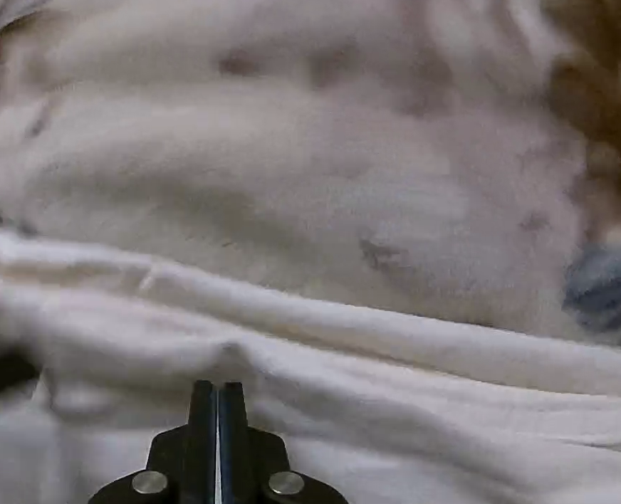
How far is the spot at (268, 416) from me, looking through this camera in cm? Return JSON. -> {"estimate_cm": 11.3}
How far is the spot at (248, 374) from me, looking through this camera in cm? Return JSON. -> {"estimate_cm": 11.3}
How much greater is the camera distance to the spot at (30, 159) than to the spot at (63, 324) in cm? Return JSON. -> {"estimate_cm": 2.5}
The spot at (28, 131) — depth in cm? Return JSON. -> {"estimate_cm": 14.7}
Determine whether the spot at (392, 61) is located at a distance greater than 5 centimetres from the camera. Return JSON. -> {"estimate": true}
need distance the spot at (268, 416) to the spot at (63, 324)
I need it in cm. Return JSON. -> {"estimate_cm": 7.0}
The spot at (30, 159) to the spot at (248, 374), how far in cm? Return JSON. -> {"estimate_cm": 12.1}
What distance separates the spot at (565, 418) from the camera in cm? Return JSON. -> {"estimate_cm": 10.0}
